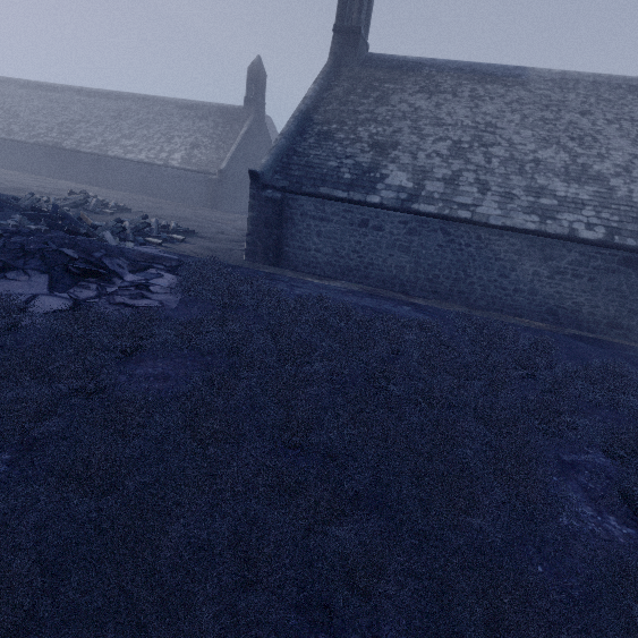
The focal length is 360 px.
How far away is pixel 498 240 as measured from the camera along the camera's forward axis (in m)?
11.8

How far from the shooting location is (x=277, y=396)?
16.8 ft

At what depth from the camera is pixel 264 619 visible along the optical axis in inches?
93.0

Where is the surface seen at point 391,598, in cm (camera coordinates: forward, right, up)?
(278, 58, -222)

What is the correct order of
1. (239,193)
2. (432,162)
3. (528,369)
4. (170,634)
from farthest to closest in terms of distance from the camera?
(239,193)
(432,162)
(528,369)
(170,634)

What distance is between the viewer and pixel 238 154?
32.6 m

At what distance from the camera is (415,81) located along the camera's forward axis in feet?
51.4

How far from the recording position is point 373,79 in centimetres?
1596

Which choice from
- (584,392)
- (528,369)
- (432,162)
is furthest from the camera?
(432,162)

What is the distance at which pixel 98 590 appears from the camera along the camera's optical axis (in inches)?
92.5

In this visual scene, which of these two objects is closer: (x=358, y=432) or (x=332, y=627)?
(x=332, y=627)

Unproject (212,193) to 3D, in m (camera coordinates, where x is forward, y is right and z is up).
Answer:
(31.34, -8.97, 10.56)

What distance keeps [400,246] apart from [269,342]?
774cm

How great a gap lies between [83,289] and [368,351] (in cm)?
646

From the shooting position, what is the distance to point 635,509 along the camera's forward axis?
4210 millimetres

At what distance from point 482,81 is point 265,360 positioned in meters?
16.2

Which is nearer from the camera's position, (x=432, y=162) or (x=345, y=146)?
(x=432, y=162)

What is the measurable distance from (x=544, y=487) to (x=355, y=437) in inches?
84.9

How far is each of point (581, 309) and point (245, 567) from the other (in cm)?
1296

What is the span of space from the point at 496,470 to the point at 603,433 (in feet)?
8.23

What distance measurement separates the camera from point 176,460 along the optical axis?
3.55 m

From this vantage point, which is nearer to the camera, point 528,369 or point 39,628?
point 39,628

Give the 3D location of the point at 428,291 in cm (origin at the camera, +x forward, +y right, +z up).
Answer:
(1289, 394, 95)
